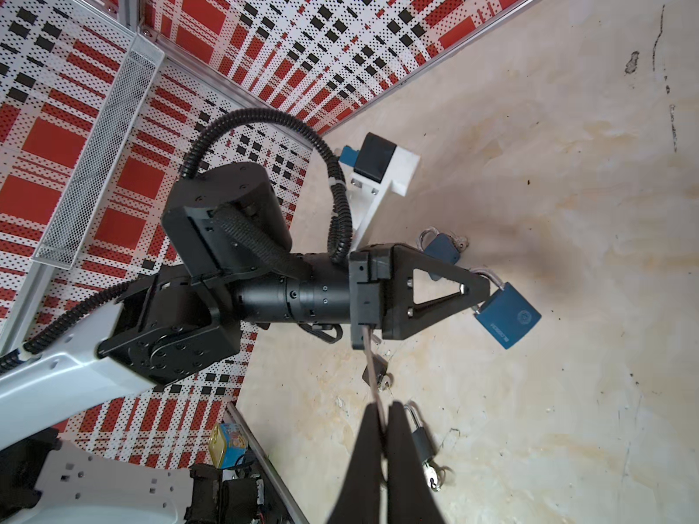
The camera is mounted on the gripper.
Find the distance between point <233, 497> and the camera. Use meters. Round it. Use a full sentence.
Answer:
In camera coordinates, point <233, 497> has a depth of 0.50 meters.
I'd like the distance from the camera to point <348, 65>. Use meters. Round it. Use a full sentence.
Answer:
Looking through the camera, point <348, 65> is about 0.64 meters away.
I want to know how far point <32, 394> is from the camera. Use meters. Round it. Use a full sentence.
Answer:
The distance between the lens and point <32, 394> is 0.23 meters.
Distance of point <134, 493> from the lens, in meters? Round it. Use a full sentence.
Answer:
In this image, the depth of point <134, 493> is roughly 0.38 meters.
